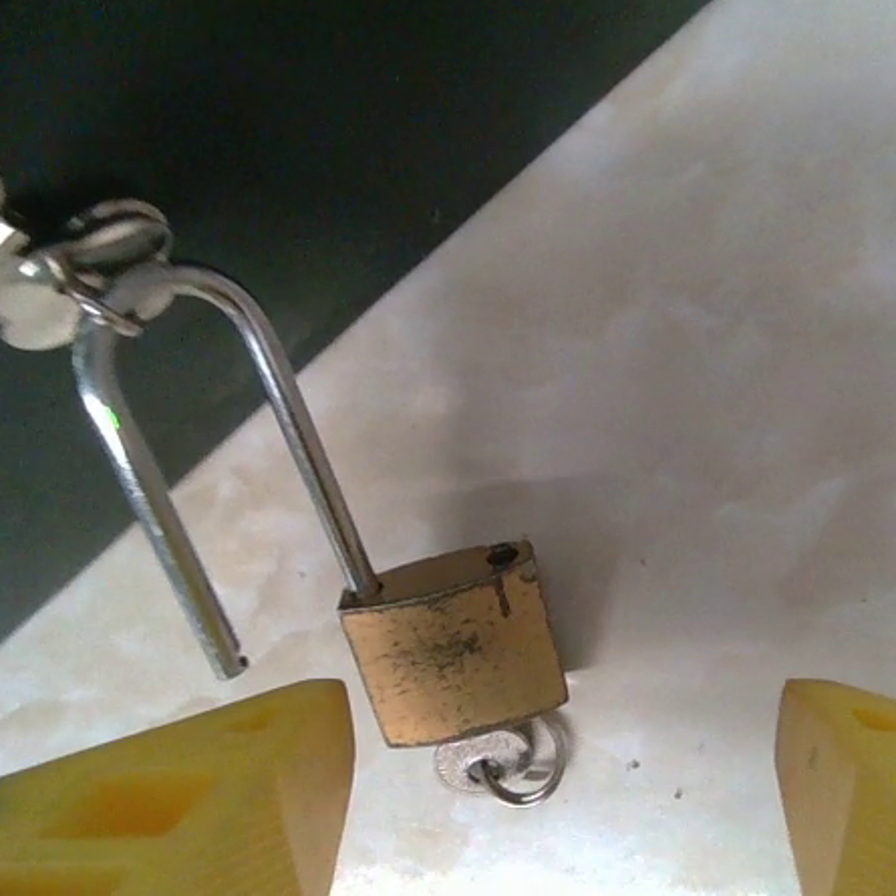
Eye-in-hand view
wrist cam up-down from the gripper axis to the key seen at (x=484, y=764)	Down by 0.039 m.
the small brass padlock seen at (x=456, y=647) camera distance	0.117 m.
the key seen at (x=484, y=764) forward separation from the fingertips along the tool axis	0.027 m.
the key seen at (x=484, y=764) offset left or right of the gripper	Left by 0.013 m.
L/R of the small brass padlock seen at (x=456, y=647) w.r.t. gripper	Left.
